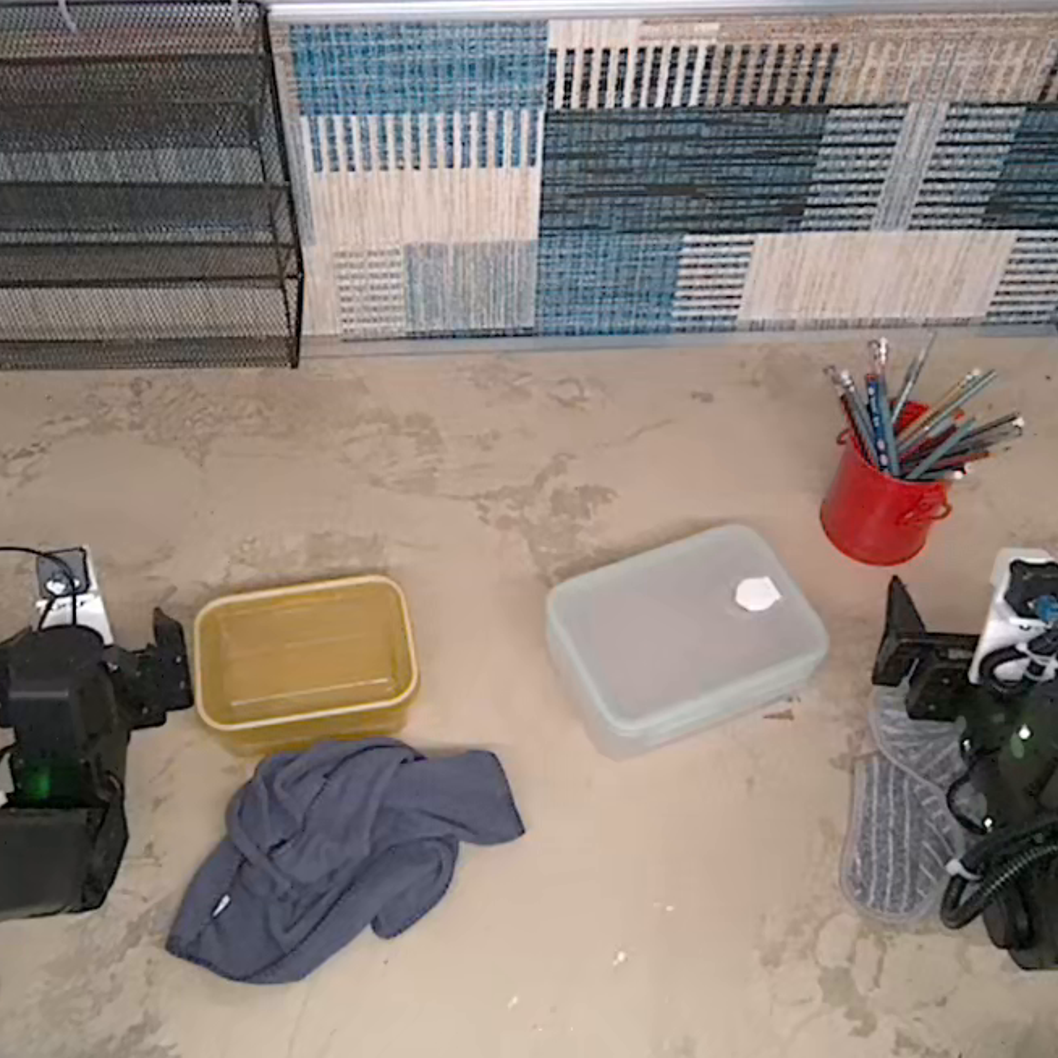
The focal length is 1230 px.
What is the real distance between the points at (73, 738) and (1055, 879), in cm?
56.7
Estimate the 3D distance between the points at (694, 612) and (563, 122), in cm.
44.6
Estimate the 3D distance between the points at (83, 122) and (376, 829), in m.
0.657
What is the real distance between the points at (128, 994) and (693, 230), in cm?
81.3
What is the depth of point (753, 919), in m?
0.876
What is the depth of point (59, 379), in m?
1.216
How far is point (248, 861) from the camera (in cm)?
87.2
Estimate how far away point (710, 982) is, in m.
0.845
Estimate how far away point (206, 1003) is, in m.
0.841
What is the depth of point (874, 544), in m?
1.082
